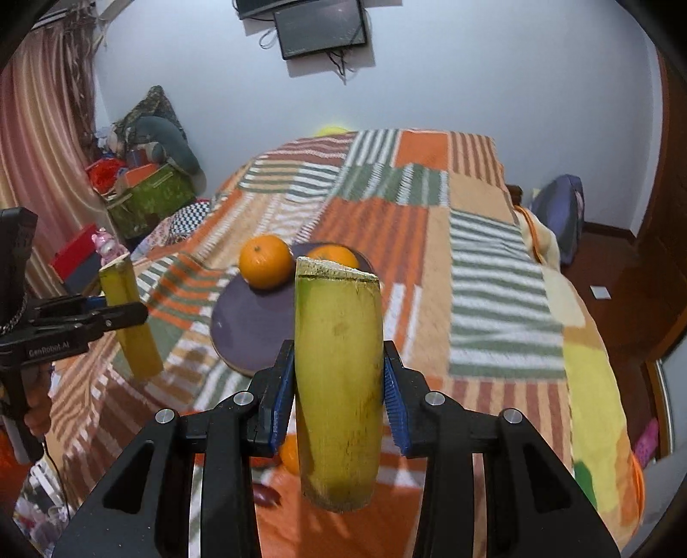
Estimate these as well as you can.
Depth estimate for the spot at pixel (x=464, y=347), please. (Unit: inches)

8.2 inches

Which object, the spot at pixel (x=442, y=335) or the spot at pixel (x=182, y=201), has more distance to the camera?

the spot at pixel (x=182, y=201)

Work out how far the spot at pixel (x=336, y=325) is from the camera's viewpoint. (Unit: inches)

3.6 inches

Check whether the spot at pixel (x=425, y=285) lies at a greater depth than the spot at pixel (x=182, y=96). (Y/N)

N

The spot at pixel (x=464, y=347) and the spot at pixel (x=428, y=215): distance in inches?

9.2 inches

